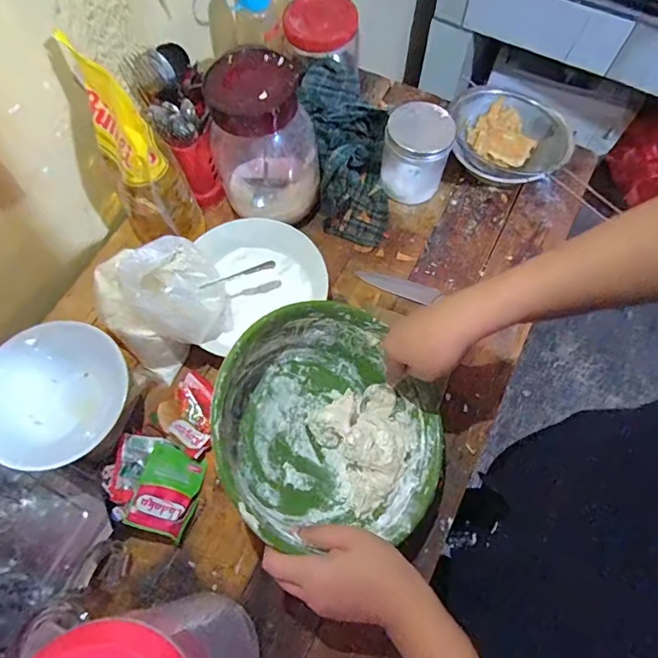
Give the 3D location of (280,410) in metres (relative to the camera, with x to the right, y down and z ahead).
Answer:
(-0.053, 0.088, 0.499)

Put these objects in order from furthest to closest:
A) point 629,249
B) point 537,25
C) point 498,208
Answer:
1. point 537,25
2. point 498,208
3. point 629,249

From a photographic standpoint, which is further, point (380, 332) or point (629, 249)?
point (380, 332)

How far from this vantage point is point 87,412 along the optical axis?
1.647 ft

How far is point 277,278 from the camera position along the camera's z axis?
63.7 cm

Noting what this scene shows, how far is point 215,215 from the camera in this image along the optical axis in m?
0.67

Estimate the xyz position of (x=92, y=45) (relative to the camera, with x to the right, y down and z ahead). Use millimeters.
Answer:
(-276, -332, 539)

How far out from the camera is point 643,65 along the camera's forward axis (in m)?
1.18

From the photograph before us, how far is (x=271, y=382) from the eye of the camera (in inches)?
19.90

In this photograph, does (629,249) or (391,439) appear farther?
(391,439)

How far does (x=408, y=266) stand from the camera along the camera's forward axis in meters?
0.64

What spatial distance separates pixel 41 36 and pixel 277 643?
0.68m

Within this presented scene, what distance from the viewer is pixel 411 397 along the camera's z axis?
514mm

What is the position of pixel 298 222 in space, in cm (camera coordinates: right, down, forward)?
(-4.3, -14.9, 64.8)

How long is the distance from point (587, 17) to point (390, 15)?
65.0 centimetres

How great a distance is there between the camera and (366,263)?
2.118ft

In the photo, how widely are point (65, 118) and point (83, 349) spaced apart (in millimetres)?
281

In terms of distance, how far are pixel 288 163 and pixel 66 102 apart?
0.28 metres

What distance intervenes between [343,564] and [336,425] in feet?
0.47

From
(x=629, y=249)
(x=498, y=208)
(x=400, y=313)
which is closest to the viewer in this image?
(x=629, y=249)

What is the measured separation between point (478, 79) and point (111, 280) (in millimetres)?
1387

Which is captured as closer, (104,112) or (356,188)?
(104,112)

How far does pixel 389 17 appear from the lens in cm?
155.0
